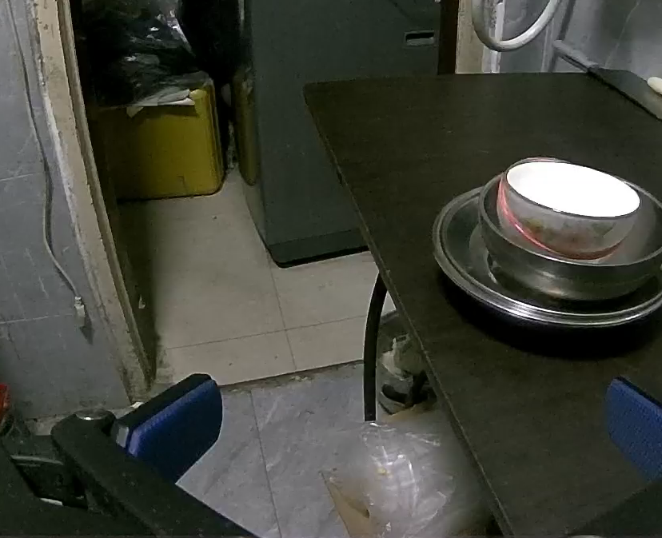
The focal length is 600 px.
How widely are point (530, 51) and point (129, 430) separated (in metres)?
1.022

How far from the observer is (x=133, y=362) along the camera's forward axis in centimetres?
123.3

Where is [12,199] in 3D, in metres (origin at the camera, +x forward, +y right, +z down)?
(0.948, -0.568, -0.113)

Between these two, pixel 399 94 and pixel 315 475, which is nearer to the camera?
pixel 399 94

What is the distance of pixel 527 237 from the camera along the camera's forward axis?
34.1 centimetres

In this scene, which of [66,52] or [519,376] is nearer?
[519,376]

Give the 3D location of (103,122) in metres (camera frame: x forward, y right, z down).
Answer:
(1.729, -0.717, -0.438)

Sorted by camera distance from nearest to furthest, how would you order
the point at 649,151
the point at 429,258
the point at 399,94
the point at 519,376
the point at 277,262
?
the point at 519,376, the point at 429,258, the point at 649,151, the point at 399,94, the point at 277,262

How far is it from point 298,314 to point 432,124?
96.4cm

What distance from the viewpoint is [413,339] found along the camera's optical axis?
357 millimetres

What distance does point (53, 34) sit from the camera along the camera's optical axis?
32.42 inches

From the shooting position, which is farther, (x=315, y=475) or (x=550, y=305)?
(x=315, y=475)

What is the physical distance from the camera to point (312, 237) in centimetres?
160.7

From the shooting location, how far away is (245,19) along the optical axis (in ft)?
4.205

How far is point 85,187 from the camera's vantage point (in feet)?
3.233

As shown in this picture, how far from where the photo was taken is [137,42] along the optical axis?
1.680 meters

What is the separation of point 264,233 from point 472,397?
1351 mm

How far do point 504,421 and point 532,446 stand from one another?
21mm

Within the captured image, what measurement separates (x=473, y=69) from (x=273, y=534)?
0.927 meters

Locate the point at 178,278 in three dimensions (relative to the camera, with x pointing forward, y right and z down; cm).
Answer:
(163.6, -42.6, 2.9)

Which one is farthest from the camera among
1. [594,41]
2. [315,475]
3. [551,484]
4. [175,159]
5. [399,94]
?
[175,159]

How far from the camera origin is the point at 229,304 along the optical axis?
154.9 cm

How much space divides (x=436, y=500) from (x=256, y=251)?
117.9cm
